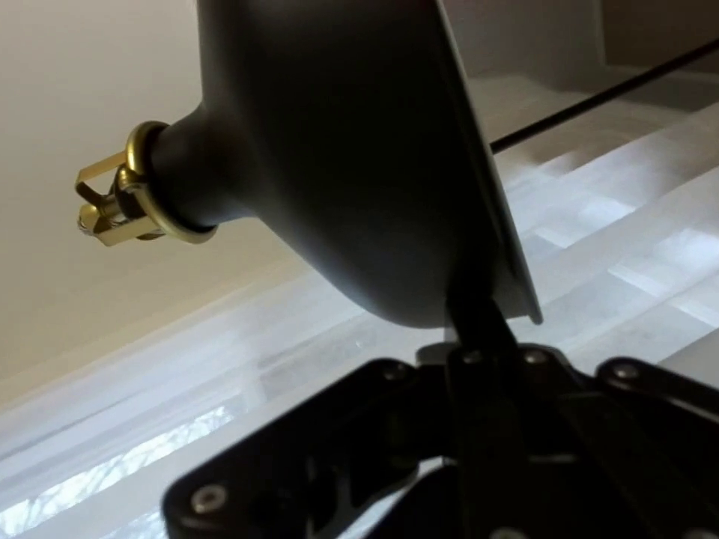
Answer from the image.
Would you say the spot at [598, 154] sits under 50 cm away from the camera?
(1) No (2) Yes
1
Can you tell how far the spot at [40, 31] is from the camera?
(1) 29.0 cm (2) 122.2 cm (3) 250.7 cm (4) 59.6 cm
2
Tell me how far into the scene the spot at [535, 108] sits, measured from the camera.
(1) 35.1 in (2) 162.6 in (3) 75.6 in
3
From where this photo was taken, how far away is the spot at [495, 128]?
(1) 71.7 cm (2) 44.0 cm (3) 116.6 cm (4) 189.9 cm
4
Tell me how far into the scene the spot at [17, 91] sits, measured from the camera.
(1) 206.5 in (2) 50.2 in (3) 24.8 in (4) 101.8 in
2
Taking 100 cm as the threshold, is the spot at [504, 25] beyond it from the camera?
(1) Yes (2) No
1
